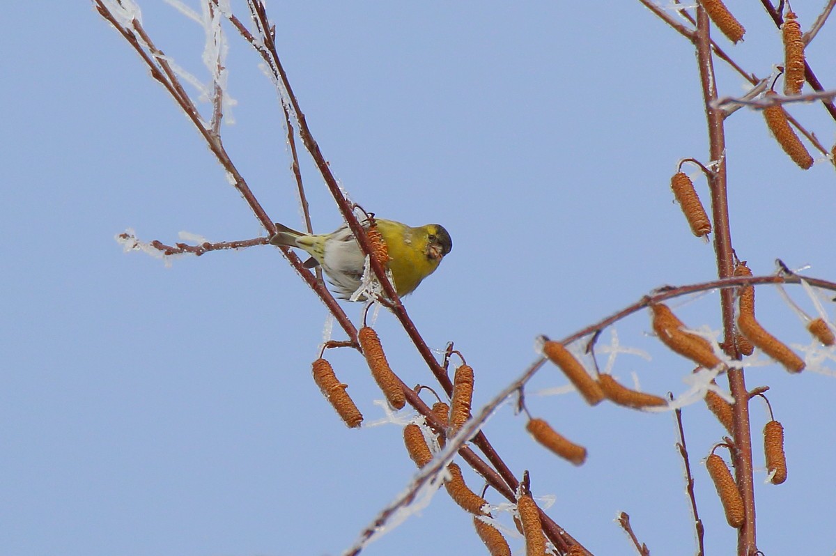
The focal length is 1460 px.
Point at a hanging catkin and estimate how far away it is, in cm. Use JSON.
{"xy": [793, 54], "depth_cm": 85.1}
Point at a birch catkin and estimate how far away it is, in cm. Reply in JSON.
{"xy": [745, 308], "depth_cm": 81.9}
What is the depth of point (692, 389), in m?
0.751
